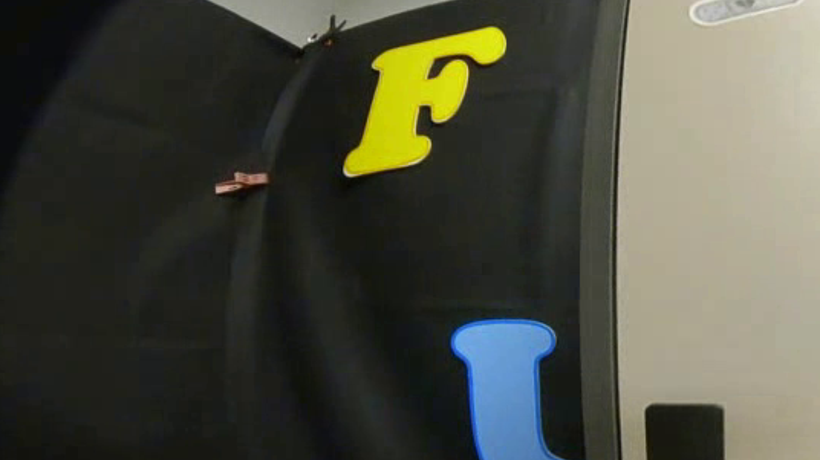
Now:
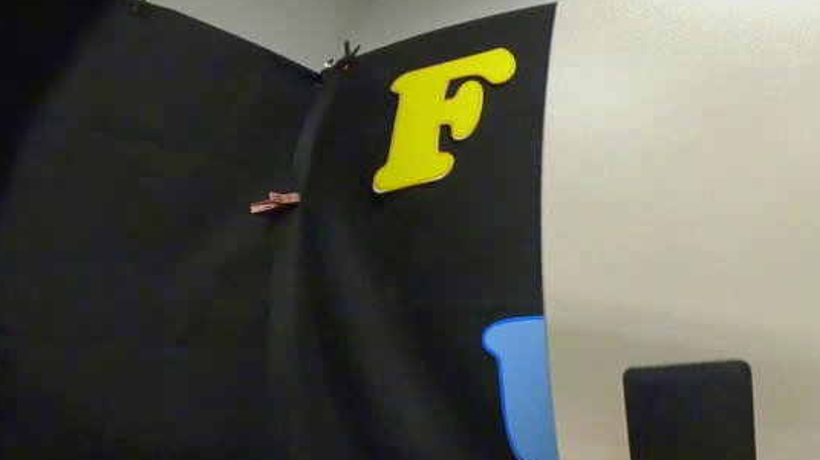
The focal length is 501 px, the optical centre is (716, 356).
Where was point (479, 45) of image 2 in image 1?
[470, 23]
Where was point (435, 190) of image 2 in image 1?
[409, 175]
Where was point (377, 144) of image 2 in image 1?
[351, 124]
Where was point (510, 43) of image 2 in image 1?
[502, 22]
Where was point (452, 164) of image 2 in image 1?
[429, 148]
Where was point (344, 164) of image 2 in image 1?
[316, 144]
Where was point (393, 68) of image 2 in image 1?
[378, 44]
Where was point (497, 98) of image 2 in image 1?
[485, 79]
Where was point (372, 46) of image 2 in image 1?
[358, 21]
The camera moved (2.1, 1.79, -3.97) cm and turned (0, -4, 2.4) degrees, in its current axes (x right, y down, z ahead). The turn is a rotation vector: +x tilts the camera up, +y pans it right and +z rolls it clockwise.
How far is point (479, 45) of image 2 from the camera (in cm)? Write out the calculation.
Match in image 1: (470, 23)
Lens distortion: too large to triangulate
Depth by eye ≈ 65.6 cm
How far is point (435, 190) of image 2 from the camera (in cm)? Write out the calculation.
Match in image 1: (409, 175)
Lens distortion: too large to triangulate
Depth by eye ≈ 70.4 cm
